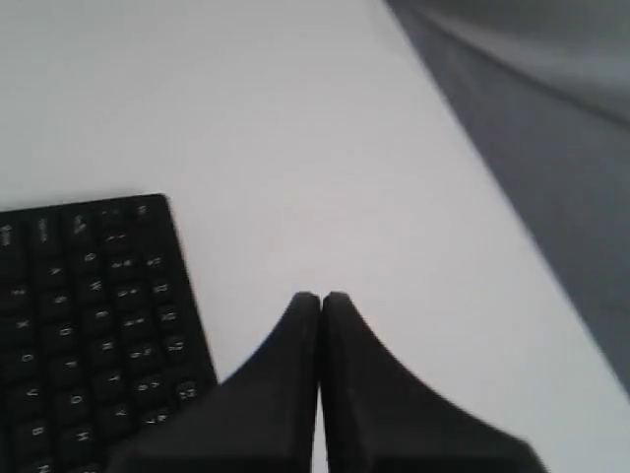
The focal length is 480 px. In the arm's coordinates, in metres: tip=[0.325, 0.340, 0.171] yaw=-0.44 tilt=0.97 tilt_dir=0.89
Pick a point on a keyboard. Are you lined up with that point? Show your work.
Keyboard: pixel (88, 316)
Spot straight below the gripper: (189, 457)
Offset right in the image ≈ -0.070 m
Offset up in the image ≈ 0.067 m
Image right, in the arm's axes = (cos(yaw), sin(yaw)) = (cos(-0.44), sin(-0.44)) = (0.905, -0.426)
Image up, in the arm's axes = (-sin(yaw), cos(yaw)) = (0.426, 0.905)
Move = offset right × image right + offset up × image up = -0.070 × (0.905, -0.426) + 0.067 × (0.426, 0.905) = (-0.035, 0.090) m
Target = tip + move = (0.325, 0.340) + (-0.035, 0.090) = (0.290, 0.430) m
Length of the move = √((-0.035)² + 0.090²) = 0.097 m
Lined up (within 0.02 m)? 0.097 ≥ 0.02, so no
